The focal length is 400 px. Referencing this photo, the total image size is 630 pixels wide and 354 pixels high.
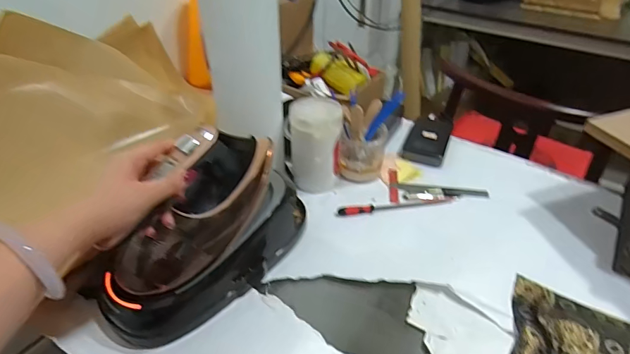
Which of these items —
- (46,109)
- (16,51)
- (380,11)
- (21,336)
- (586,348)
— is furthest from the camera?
(380,11)

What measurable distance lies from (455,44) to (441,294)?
1.427 meters

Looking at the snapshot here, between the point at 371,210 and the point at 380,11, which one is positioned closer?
the point at 371,210

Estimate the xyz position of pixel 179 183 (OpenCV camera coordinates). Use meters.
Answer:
(-0.145, 0.007, 0.431)

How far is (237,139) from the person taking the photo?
494 millimetres

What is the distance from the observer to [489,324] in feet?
1.665

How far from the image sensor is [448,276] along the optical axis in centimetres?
57.5

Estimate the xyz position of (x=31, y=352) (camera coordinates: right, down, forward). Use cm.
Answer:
(-58.3, 36.0, 83.0)

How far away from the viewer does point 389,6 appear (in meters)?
1.474

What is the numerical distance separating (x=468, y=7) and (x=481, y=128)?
569 millimetres

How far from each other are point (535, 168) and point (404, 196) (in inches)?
10.71

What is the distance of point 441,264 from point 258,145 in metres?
0.314

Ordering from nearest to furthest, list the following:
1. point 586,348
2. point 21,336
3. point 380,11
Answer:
point 586,348 < point 21,336 < point 380,11

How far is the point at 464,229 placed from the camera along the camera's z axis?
634 mm

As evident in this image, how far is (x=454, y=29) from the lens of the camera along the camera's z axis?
1.662 meters

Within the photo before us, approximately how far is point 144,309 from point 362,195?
14.88 inches

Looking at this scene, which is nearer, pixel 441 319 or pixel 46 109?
pixel 441 319

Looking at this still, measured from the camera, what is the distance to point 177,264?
49.5 cm

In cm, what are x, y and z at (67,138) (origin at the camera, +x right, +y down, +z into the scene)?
(-46.0, -7.1, 75.0)

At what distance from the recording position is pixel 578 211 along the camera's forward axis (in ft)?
2.198

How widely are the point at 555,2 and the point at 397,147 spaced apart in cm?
108.5

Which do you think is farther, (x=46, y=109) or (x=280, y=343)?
(x=46, y=109)

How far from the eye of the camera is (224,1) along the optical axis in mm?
522
